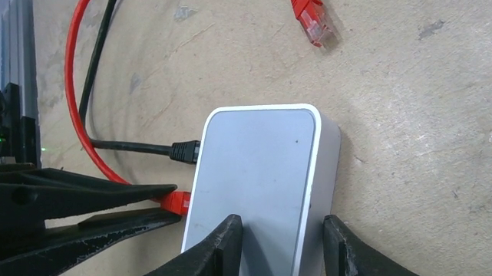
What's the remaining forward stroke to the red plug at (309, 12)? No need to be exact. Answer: Approx. 10 cm.
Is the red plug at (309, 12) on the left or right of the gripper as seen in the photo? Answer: I'd say right.
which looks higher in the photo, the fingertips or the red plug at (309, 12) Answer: The red plug at (309, 12) is higher in the photo.
